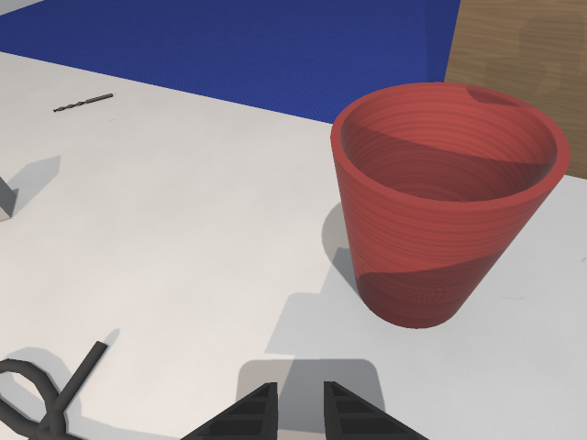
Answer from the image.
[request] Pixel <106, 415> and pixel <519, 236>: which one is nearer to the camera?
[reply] It's pixel <106, 415>.
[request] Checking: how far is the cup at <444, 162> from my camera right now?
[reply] Maybe 14.6 cm.
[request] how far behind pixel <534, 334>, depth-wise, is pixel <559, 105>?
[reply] Looks like 100.5 cm.
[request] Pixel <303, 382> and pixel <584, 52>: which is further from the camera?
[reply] Pixel <584, 52> sits farther back.
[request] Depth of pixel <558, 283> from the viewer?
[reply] Approximately 15.7 cm.
